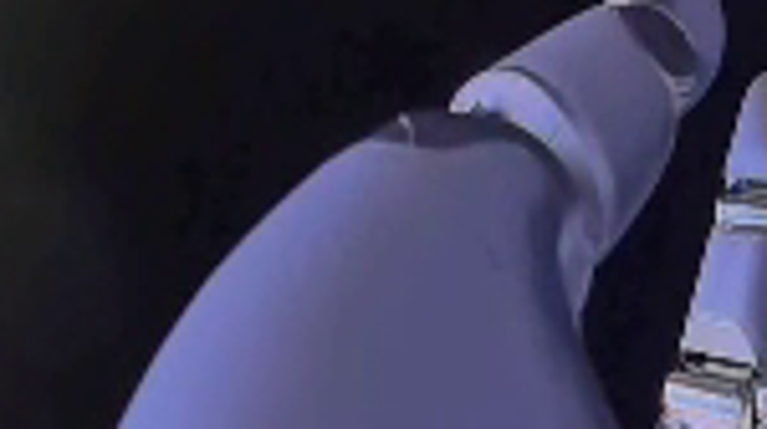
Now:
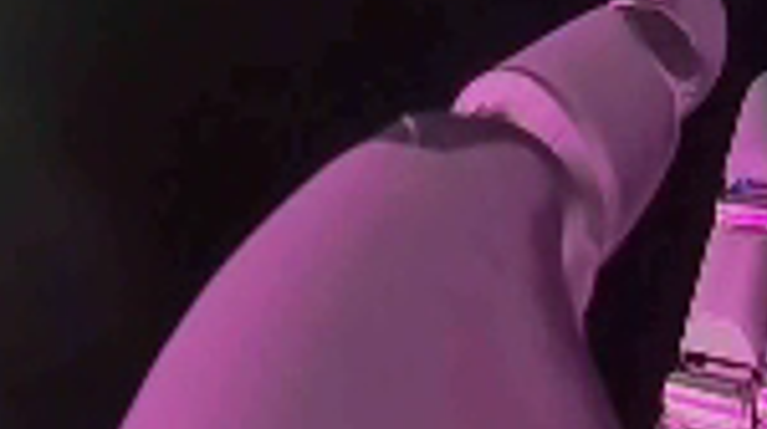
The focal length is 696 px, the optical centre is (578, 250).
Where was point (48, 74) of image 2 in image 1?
[49, 103]
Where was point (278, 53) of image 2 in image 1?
[279, 90]
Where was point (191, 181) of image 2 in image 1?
[191, 218]
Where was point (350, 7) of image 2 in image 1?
[352, 45]
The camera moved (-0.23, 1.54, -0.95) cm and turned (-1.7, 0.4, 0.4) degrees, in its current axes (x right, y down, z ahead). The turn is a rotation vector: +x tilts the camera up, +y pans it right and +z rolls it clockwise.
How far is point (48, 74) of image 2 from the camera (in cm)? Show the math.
Same point in image 1: (49, 103)
Lens distortion: too large to triangulate
Depth by eye ≈ 77.6 cm
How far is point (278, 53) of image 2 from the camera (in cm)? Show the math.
Same point in image 1: (279, 90)
Lens distortion: too large to triangulate
Depth by eye ≈ 71.2 cm
